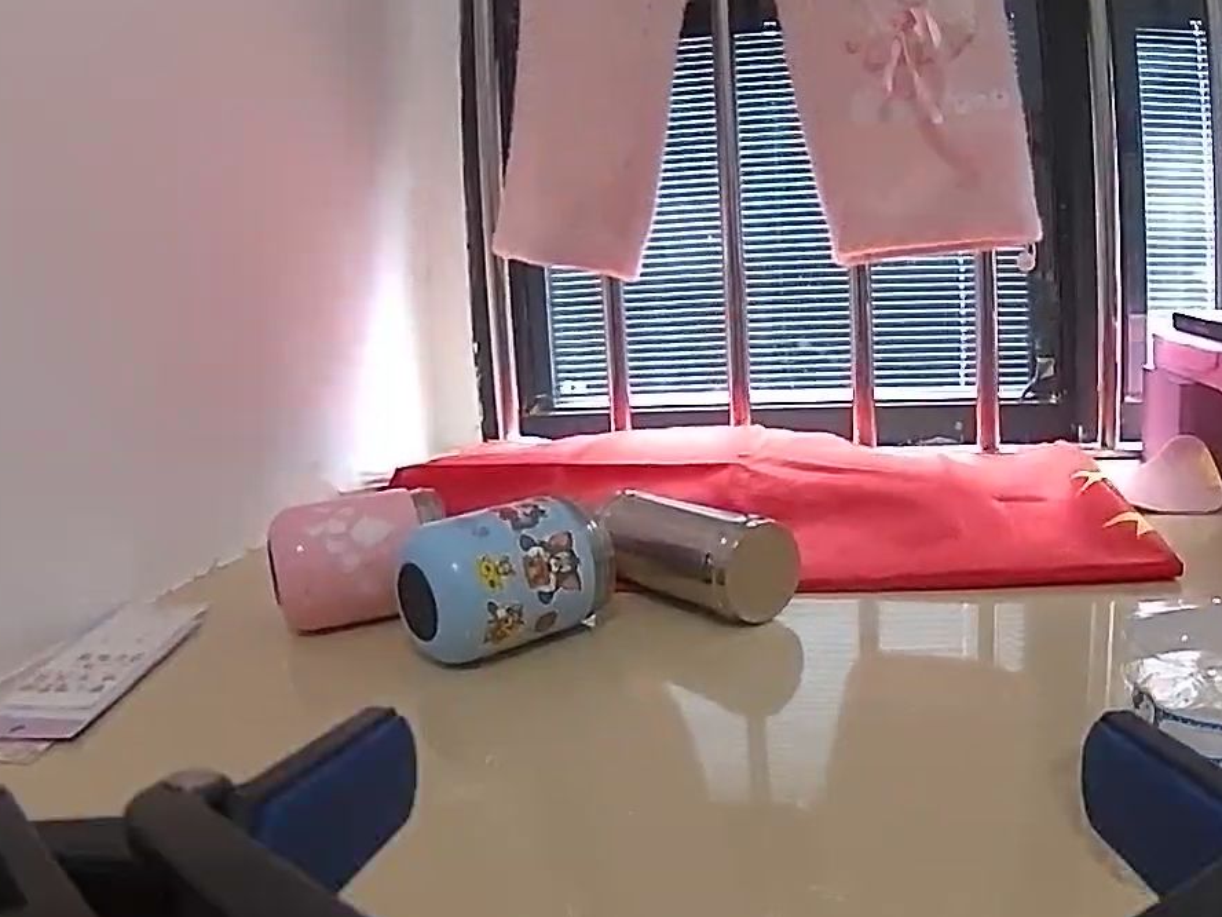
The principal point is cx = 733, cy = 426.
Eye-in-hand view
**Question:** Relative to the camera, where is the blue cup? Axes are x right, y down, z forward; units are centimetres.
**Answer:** (-14.2, 5.4, 54.6)

